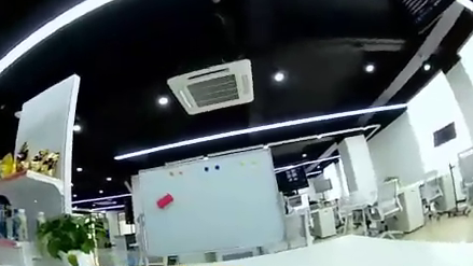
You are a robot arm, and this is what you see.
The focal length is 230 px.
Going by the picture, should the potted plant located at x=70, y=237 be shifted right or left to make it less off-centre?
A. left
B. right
B
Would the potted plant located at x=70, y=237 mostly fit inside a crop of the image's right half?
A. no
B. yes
A
